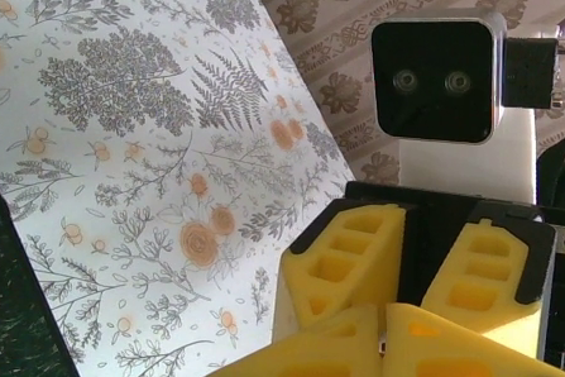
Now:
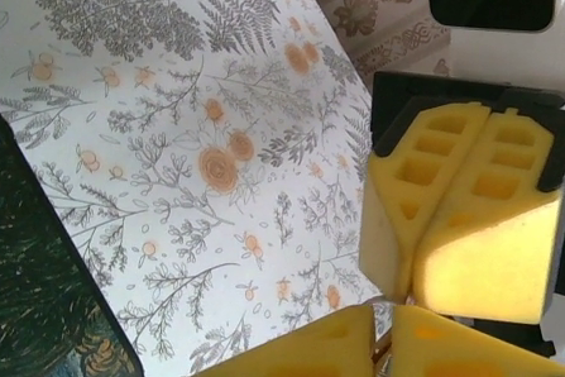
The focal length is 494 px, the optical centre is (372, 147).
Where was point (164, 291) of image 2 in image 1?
[136, 370]
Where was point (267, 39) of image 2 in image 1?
[254, 116]
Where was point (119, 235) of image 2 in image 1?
[95, 310]
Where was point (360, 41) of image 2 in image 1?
[344, 118]
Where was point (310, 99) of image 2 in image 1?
[292, 174]
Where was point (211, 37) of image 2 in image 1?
[201, 113]
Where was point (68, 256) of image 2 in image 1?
[50, 335]
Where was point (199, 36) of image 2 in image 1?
[189, 112]
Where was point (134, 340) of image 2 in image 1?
out of view
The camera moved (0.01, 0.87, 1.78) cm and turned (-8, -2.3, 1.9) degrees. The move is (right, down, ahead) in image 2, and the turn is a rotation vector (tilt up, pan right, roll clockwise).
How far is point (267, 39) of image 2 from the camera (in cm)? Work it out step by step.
Same point in image 1: (254, 116)
Lens distortion: small
With the camera's turn undone = (254, 116) rotated by (8, 2.3, -1.9) degrees = (271, 50)
Parallax in y = 50 - 39 = 11 px
Pixels from centre = 50 - 147 = -97 px
Depth = (focal length * move down - pixels from centre * move ahead) / parallax = (494 * 0.87 - (-97) * 1.78) / 11 = (429.78 - (-172.66)) / 11 = 602.44 / 11 = 54.8 cm
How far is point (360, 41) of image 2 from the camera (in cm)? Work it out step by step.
Same point in image 1: (344, 118)
Lens distortion: small
With the camera's turn undone = (344, 118) rotated by (8, 2.3, -1.9) degrees = (361, 48)
Parallax in y = 48 - 41 = 7 px, too small to triangulate
Depth ~ 75.0 cm
